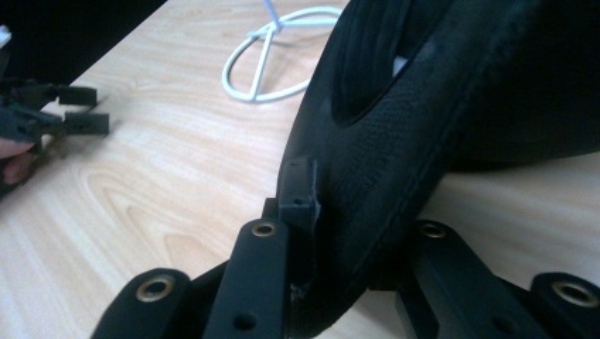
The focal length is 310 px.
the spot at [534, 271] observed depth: 12.8 cm.
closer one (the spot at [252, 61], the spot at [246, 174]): The spot at [246, 174].
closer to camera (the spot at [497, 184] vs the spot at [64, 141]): The spot at [497, 184].
